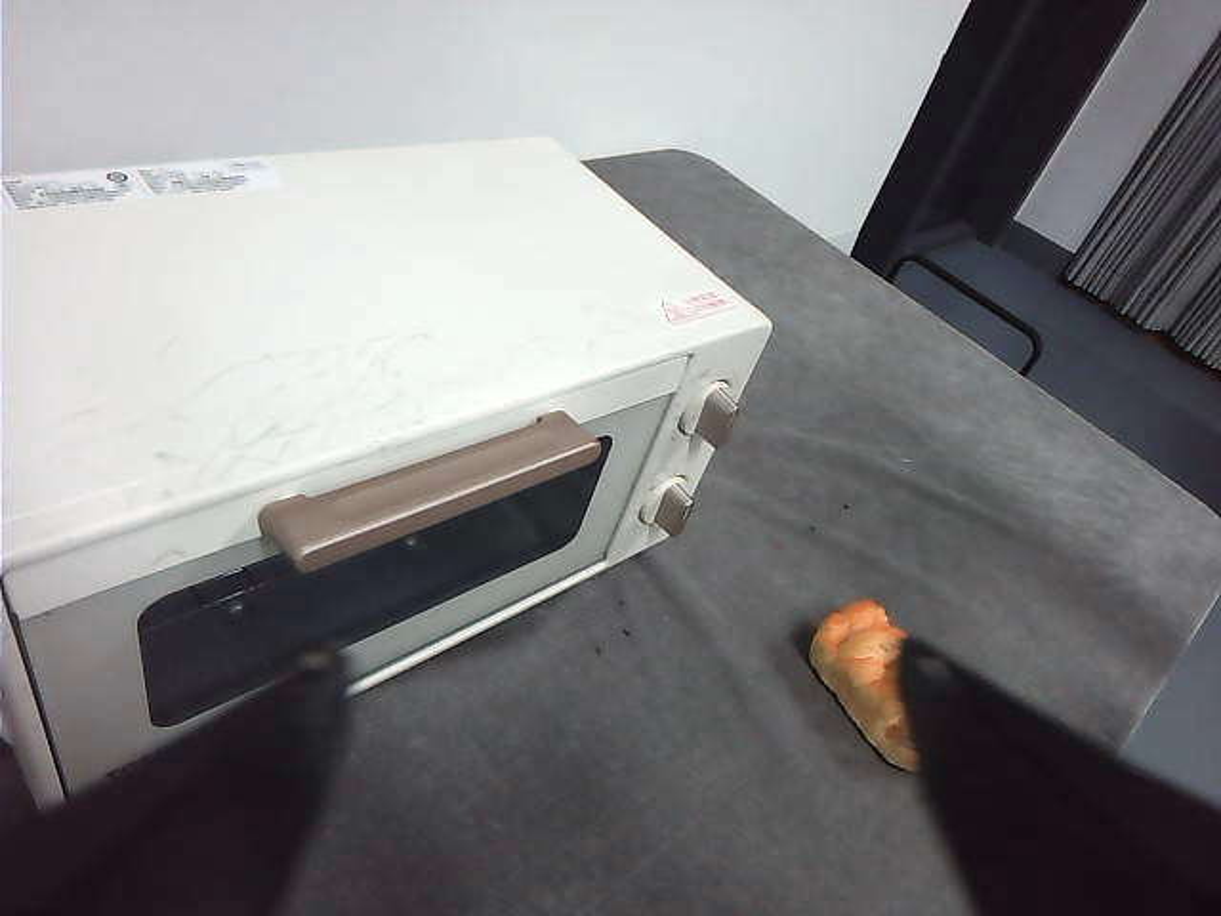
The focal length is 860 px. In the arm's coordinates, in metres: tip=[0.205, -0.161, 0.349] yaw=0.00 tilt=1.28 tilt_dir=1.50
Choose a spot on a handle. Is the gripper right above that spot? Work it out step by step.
Handle: pixel (434, 493)
Going straight down, the gripper lands: below the image
Gap right in the image: about -0.046 m
Gap up in the image: about 0.166 m
Image right, in the arm's axes = (cos(yaw), sin(yaw)) = (cos(0.00), sin(0.00)) = (1.000, 0.000)
Image up, in the arm's axes = (-sin(yaw), cos(yaw)) = (0.000, 1.000)
Move = gap right * image right + gap up * image up = -0.046 * (1.000, 0.000) + 0.166 * (0.000, 1.000) = (-0.046, 0.166) m
Goal = tip + move = (0.205, -0.161) + (-0.046, 0.166) = (0.159, 0.005) m
Distance to move = sqrt((-0.046)^2 + 0.166^2) = 0.172 m
Lined up (within 0.02 m)? 0.172 >= 0.02, so no
